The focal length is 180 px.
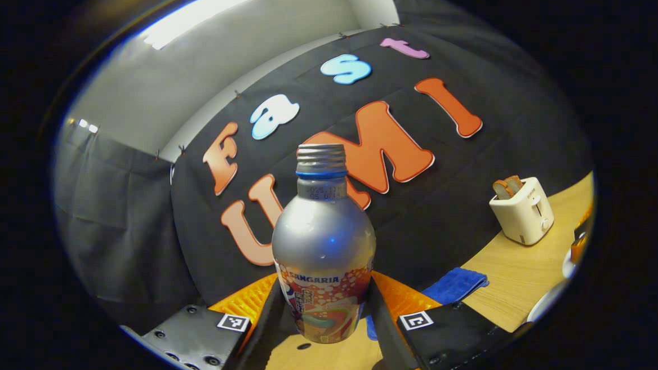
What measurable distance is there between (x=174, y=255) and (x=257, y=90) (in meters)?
1.08

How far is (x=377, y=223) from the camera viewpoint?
48.9 centimetres

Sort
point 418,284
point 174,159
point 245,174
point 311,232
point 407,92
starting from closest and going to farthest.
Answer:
point 311,232 → point 418,284 → point 407,92 → point 245,174 → point 174,159

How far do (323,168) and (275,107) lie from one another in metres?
0.79

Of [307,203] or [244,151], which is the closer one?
[307,203]

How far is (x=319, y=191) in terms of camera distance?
3.70 inches

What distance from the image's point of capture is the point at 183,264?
54.3 centimetres

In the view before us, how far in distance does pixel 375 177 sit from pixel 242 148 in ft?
1.91

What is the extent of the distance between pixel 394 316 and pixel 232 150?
0.88 metres

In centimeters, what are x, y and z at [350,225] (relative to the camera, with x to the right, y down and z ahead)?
(1.1, 2.4, 9.1)

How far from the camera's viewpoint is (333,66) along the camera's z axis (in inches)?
28.01

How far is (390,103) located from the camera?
55.7cm

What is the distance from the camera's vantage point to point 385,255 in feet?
1.53

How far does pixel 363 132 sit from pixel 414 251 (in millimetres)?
442

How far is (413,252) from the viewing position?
451 mm

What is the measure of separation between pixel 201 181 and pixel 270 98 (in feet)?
1.93

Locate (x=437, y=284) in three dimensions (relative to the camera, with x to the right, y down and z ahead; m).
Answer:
(0.326, 0.326, 0.383)

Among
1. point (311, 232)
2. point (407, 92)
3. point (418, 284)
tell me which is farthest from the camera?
point (407, 92)

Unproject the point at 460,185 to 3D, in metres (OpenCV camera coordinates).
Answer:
(0.398, -0.006, 0.440)

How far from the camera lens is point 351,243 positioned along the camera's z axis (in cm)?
8.7

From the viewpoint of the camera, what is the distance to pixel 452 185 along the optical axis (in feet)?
1.48

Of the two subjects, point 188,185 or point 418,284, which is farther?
point 188,185

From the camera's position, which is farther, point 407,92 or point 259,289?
point 407,92
